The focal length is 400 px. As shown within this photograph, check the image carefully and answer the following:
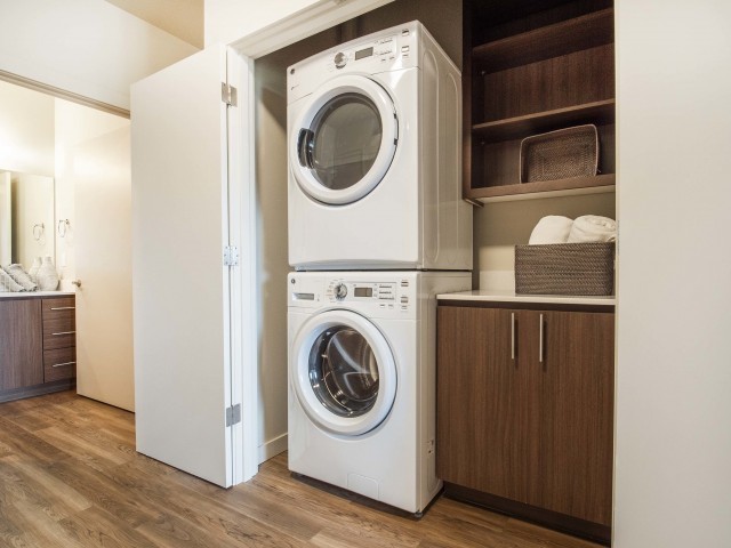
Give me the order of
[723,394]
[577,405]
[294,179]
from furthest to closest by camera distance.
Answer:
1. [294,179]
2. [577,405]
3. [723,394]

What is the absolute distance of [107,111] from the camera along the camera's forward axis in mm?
2445

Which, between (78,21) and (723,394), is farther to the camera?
(78,21)

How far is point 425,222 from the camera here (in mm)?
1486

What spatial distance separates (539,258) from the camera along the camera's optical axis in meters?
1.51

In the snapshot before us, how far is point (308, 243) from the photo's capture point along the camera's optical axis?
168cm

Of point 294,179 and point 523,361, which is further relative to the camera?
point 294,179

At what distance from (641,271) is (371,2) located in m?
1.31

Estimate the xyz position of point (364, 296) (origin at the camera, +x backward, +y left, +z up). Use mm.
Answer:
(-1541, 2, -85)

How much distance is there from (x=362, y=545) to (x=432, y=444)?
0.42m

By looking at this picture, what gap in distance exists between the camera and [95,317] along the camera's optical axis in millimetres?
2924

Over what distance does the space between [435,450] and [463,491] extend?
211 mm

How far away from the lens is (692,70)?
904mm

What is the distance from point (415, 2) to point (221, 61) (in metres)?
1.04

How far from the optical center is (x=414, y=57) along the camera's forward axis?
1.43 m

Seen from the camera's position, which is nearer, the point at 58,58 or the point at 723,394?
the point at 723,394

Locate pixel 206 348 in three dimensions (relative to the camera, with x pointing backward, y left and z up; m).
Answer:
(-1.78, 0.70, -0.33)

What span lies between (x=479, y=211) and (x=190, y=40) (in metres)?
2.35

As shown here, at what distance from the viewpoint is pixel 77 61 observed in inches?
88.4

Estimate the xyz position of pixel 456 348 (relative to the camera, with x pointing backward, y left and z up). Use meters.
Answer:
(-1.54, -0.35, -0.29)

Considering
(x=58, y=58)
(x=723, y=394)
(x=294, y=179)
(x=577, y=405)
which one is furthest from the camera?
(x=58, y=58)

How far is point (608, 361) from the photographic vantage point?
1268 millimetres

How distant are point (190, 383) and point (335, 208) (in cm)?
105
